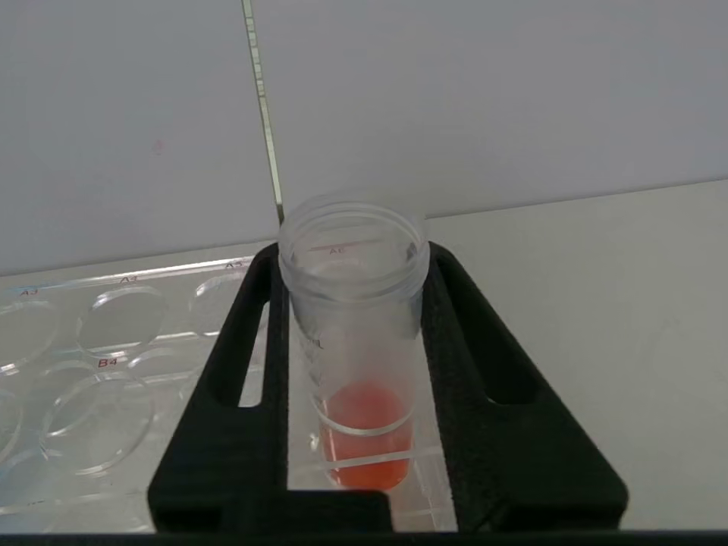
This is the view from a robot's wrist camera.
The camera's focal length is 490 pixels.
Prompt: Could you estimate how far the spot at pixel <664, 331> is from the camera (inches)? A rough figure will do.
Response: 10 inches

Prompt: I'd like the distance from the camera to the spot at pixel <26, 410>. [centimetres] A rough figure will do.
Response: 21 centimetres

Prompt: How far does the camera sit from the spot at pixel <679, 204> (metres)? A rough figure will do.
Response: 0.33 metres

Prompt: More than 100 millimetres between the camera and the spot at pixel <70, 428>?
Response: yes

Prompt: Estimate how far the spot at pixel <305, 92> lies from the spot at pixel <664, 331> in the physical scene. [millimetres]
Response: 213 millimetres

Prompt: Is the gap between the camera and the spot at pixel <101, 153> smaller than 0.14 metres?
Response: no

